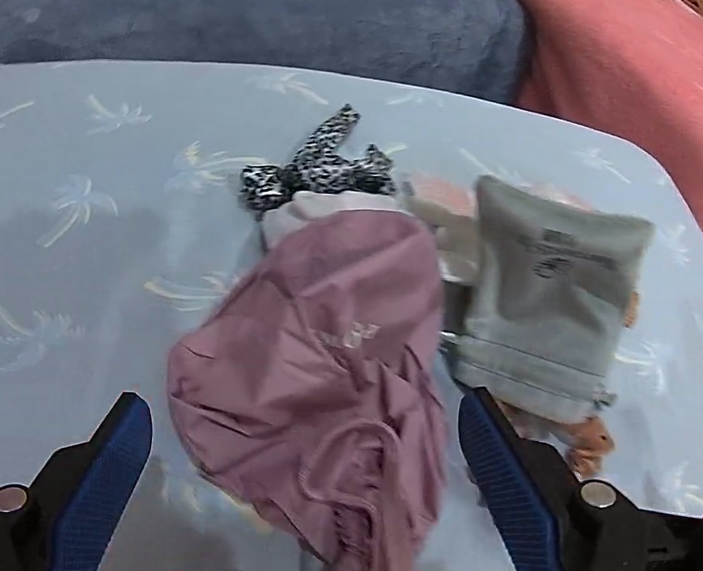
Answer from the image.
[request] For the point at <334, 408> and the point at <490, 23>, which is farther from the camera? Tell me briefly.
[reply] The point at <490, 23>, I'd say.
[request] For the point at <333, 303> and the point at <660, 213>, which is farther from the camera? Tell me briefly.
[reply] The point at <660, 213>, I'd say.
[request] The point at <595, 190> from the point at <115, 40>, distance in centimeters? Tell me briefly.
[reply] 41.1 cm
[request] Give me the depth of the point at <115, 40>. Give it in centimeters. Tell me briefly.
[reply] 35.4 cm or so.
